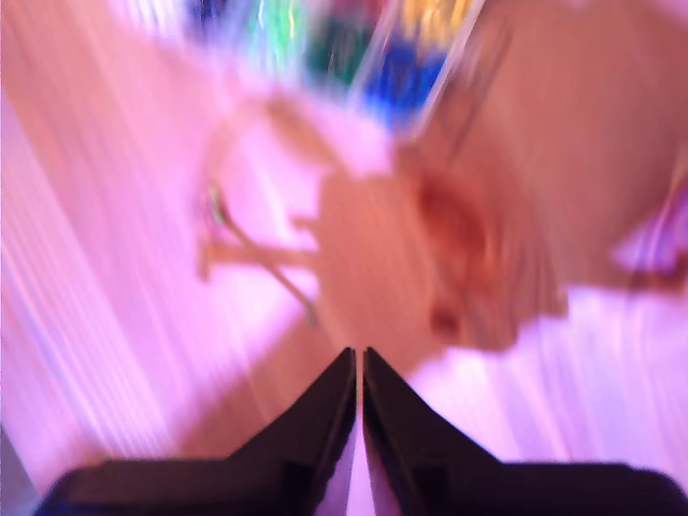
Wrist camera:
Relative to the camera, is pixel x=657, y=314 farther off than pixel x=72, y=215? Yes or no? no
Relative to the camera, is pixel x=310, y=323 farther off than pixel x=414, y=438? Yes or no? yes
Relative to the camera, is pixel x=626, y=377 farther off than pixel x=46, y=393? Yes or no? no
Range to pixel x=56, y=22? 19.6 cm
How much is the distance from pixel x=414, y=438 to pixel x=46, y=393? 21.2 cm
